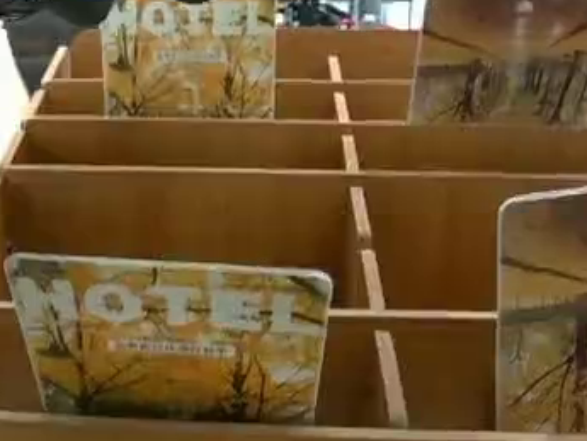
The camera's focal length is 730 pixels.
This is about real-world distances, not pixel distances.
The Euclidean distance from the spot at (376, 332) to the spot at (77, 355) measures 0.053 meters.
Of the spot at (80, 210) and the spot at (77, 355), the shallower in depth is the spot at (77, 355).
From the viewpoint of this photo, the spot at (159, 179) is 0.164 meters away.
The actual distance between the spot at (109, 389) and the spot at (80, 210) is close to 0.059 meters.
For the spot at (484, 138) versus the spot at (135, 322), closer to the camera is the spot at (135, 322).
From where the picture was taken, the spot at (376, 332) is about 0.133 meters away.
From the lens, the spot at (109, 389) is about 0.117 meters away.
